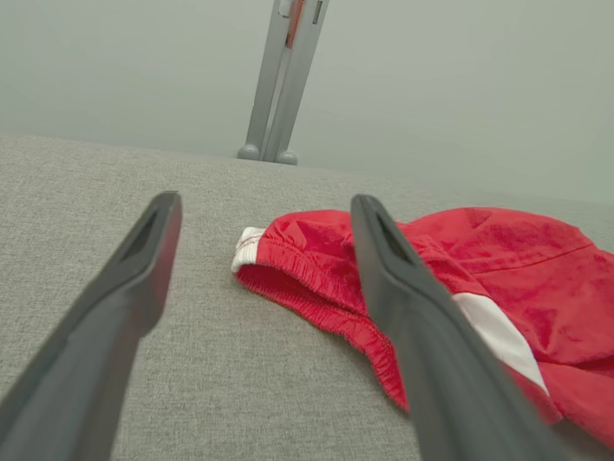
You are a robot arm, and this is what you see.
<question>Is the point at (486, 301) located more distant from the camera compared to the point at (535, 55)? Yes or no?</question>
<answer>no</answer>
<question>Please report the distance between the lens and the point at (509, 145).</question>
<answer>about 89.1 centimeters</answer>
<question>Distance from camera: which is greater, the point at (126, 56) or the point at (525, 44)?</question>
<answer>the point at (525, 44)</answer>
